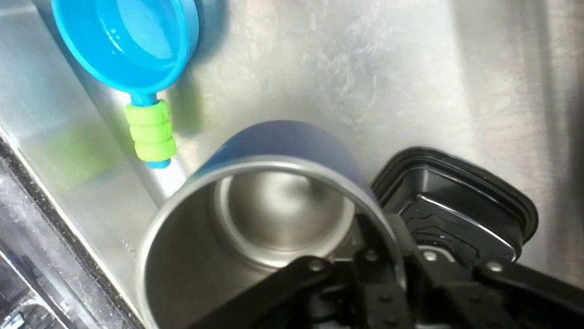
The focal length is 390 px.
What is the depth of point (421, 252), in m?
0.134
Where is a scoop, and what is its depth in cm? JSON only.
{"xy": [131, 48], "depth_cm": 37.2}
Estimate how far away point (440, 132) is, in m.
0.342
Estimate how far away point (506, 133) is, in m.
0.326
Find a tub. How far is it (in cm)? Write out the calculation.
Location: (469, 207)
Endpoints: (437, 245), (474, 165)
Size in the image = sqrt((474 - 437)^2 + (245 - 165)^2) = 88 px
Physical size ≈ 7.9 cm
Depth = focal length * physical size / size in the image = 390 * 7.9 / 88 = 35.0 cm
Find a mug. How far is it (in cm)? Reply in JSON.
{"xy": [281, 212], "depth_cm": 22.0}
